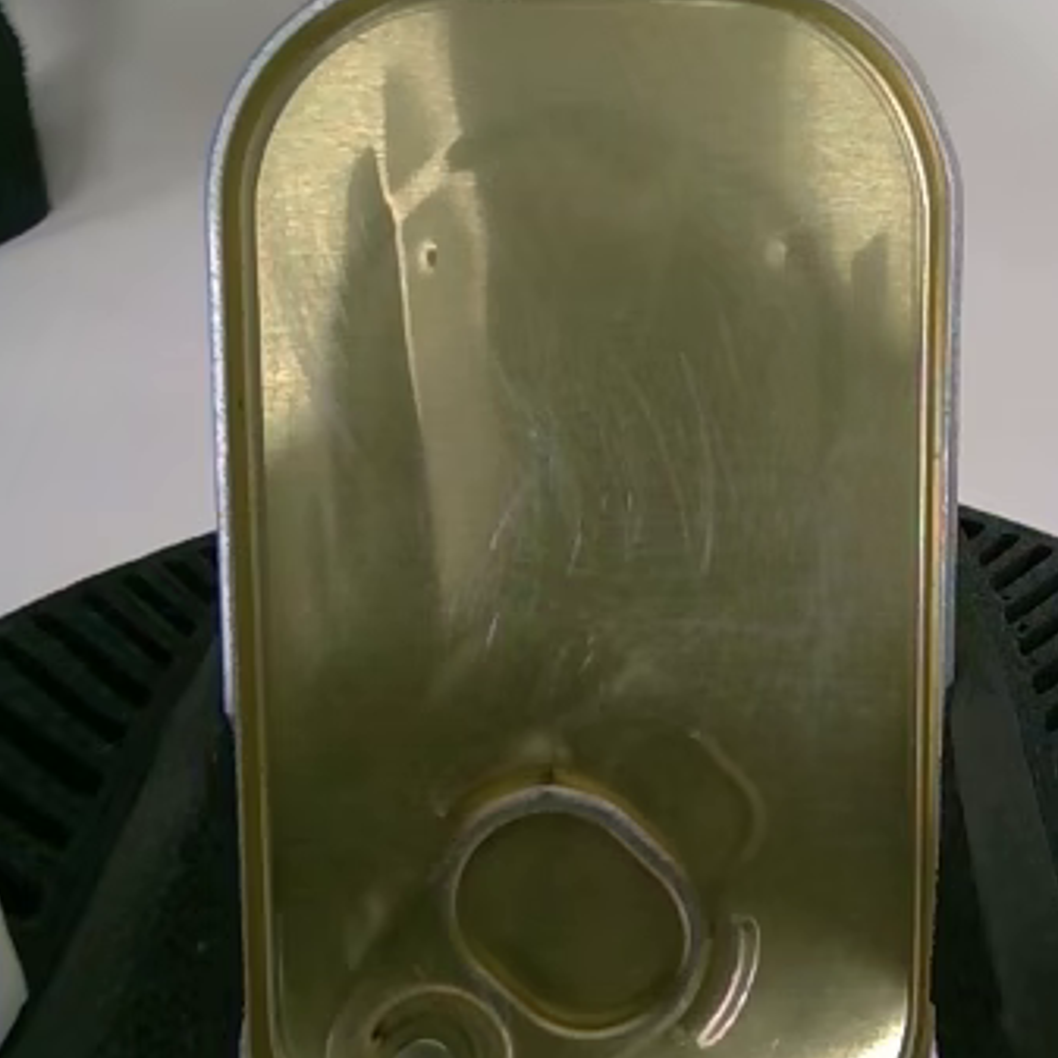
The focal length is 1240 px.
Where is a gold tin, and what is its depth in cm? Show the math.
Position in the image: (585, 249)
Opposite edges: (227, 591), (946, 591)
Apparent size = 946 - 227 = 719 px
Real size ~ 5.1 cm
Depth = focal length * real size / apparent size = 1240 * 5.1 / 719 = 8.8 cm
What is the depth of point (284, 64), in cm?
8.5
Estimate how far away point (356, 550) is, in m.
0.09
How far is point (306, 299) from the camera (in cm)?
8.6
